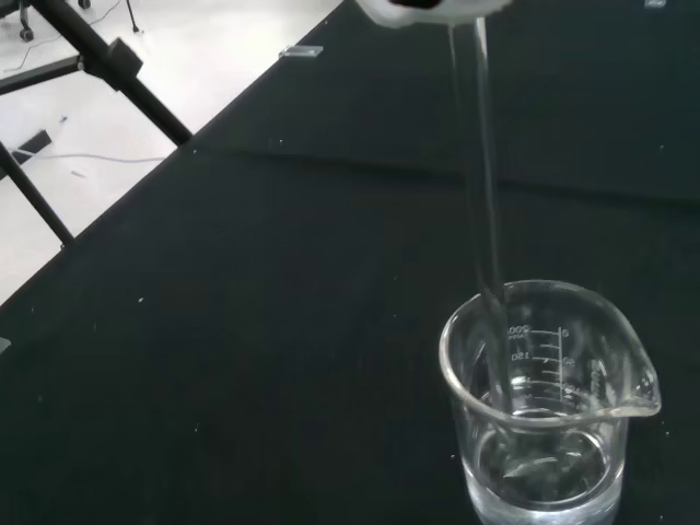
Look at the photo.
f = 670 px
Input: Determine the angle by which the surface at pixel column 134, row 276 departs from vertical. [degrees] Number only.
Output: 90
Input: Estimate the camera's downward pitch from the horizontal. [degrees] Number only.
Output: 40
